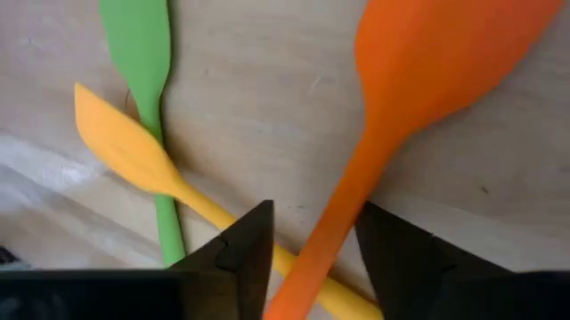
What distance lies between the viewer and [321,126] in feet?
0.357

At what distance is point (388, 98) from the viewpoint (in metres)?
0.092

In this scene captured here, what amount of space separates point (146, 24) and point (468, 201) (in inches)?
5.75

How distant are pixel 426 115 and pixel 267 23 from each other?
64 millimetres

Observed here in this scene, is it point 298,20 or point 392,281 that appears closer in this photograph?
point 392,281

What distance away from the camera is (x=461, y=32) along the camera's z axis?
8.0 cm

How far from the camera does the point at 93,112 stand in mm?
155

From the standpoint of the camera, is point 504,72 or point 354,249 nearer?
point 504,72

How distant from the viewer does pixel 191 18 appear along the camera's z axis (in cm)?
11.9

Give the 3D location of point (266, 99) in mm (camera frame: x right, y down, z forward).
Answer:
(-8, -25, 116)

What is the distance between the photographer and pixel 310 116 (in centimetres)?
11.0

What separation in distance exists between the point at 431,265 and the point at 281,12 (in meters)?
0.091

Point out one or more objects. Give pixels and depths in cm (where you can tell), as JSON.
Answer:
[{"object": "green spatula", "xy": [142, 53]}, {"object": "orange spoon", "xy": [419, 98], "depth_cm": 9.0}, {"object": "yellow spatula", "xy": [134, 152], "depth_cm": 15.7}]

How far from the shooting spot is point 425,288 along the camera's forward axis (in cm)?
6.2

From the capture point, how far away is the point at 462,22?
0.258 feet

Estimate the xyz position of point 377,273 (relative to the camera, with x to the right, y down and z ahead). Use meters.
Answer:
(0.027, 0.034, 0.087)

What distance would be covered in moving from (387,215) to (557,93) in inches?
2.12

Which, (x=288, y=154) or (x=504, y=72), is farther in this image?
(x=288, y=154)
